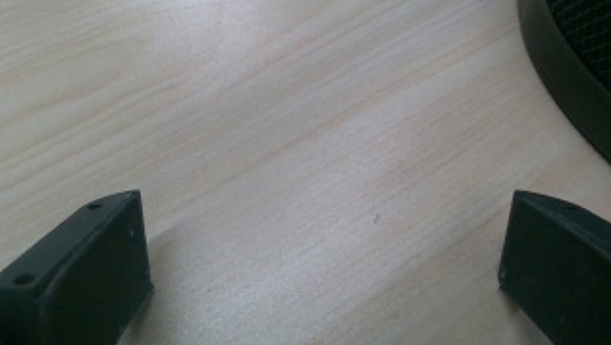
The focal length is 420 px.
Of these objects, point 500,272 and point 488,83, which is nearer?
point 500,272

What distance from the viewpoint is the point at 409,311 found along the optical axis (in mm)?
104

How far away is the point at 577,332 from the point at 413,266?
40 mm

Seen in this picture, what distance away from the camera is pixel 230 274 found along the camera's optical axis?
0.350 feet

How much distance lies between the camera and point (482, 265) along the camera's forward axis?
0.110 metres

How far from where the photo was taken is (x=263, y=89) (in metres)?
0.133

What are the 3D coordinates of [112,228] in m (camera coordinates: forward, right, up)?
(0.074, -0.035, -0.010)

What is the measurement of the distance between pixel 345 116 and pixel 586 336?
0.264 ft

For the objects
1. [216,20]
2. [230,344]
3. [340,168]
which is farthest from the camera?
[216,20]

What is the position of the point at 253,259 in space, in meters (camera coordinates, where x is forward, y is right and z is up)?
(0.109, -0.014, -0.023)

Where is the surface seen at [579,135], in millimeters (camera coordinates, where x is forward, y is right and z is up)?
(131, 82, 11)

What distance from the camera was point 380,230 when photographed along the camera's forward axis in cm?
11.3

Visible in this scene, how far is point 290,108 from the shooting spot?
130 mm

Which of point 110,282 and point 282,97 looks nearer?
point 110,282

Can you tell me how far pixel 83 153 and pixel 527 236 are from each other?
0.116 metres

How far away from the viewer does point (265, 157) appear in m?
0.121

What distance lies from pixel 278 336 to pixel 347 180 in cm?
4.6

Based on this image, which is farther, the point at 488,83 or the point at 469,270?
the point at 488,83

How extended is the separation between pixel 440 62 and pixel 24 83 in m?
0.136

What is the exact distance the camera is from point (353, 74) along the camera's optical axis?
136mm

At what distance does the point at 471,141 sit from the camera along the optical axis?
4.98 inches

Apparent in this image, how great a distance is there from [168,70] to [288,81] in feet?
0.129

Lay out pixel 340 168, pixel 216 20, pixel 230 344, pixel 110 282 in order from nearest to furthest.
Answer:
pixel 110 282, pixel 230 344, pixel 340 168, pixel 216 20
